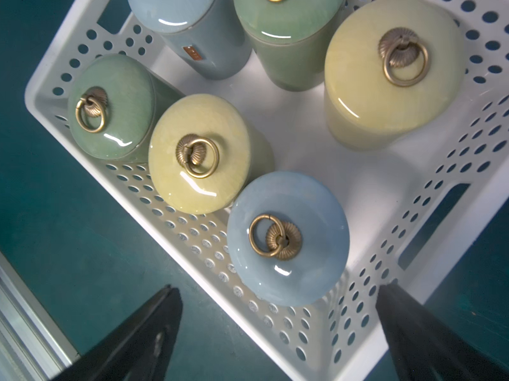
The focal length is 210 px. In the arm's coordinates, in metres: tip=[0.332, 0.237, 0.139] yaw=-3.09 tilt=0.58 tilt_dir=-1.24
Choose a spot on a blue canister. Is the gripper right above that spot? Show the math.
Blue canister: pixel (290, 266)
Spot straight below the gripper: (286, 277)
Error right in the picture ≈ 0.002 m
Error up in the picture ≈ 0.006 m
Picture right, in the arm's axes = (cos(yaw), sin(yaw)) = (cos(-3.09), sin(-3.09)) = (-0.999, -0.052)
Picture up, in the arm's axes = (-sin(yaw), cos(yaw)) = (0.052, -0.999)
Move = error right × picture right + error up × picture up = 0.002 × (-0.999, -0.052) + 0.006 × (0.052, -0.999) = (-0.002, -0.006) m
Goal = tip + move = (0.332, 0.237) + (-0.002, -0.006) = (0.330, 0.231) m
Distance to move = √((-0.002)² + (-0.006)²) = 0.006 m
Lined up (within 0.02 m)? 0.006 < 0.02, so yes
